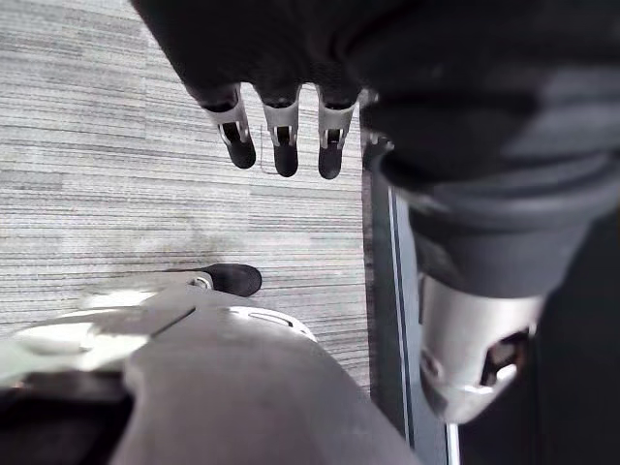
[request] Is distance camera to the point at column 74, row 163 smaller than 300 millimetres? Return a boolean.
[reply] false
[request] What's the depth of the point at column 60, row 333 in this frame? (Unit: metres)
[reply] 0.144 metres, roughly.
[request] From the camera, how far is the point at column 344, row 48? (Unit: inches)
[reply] 2.5 inches, roughly.
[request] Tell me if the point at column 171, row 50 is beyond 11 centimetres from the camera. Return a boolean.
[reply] false
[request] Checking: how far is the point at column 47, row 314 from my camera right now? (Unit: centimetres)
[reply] 46.8 centimetres.
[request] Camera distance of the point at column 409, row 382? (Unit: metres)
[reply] That's 0.495 metres.
